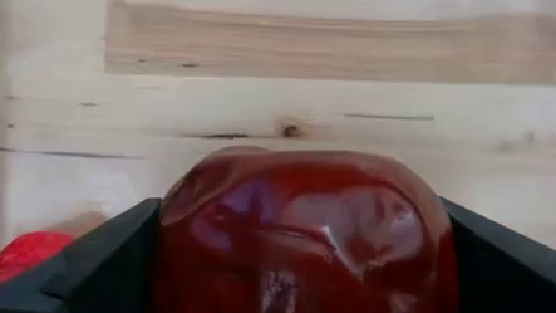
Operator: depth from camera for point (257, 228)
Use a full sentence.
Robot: From the viewpoint of this photo, point (257, 228) is 74mm away.
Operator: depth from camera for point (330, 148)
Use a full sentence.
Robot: From the viewpoint of this photo, point (330, 148) is 138mm away.
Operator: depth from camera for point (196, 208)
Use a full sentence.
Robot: From the viewpoint of this photo, point (196, 208) is 80mm away.
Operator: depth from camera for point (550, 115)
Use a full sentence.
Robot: From the viewpoint of this photo, point (550, 115) is 135mm away.
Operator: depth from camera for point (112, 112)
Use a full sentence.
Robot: From the viewpoint of this photo, point (112, 112) is 140mm away.
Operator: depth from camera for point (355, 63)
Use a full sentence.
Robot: From the viewpoint of this photo, point (355, 63) is 137mm away.
